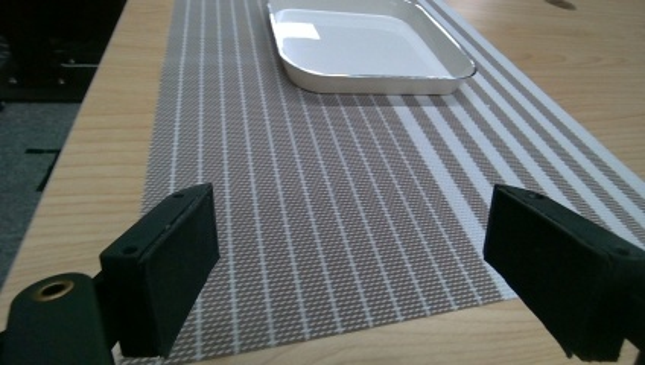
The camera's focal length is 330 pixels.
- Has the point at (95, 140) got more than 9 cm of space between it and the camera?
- yes
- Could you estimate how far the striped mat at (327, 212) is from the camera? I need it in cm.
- approximately 16.3 cm
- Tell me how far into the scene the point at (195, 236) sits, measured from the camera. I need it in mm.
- approximately 79 mm
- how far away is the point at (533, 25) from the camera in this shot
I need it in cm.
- approximately 39.3 cm
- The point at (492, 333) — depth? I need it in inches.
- approximately 5.3 in
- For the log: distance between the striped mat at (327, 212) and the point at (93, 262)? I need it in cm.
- approximately 10.1 cm
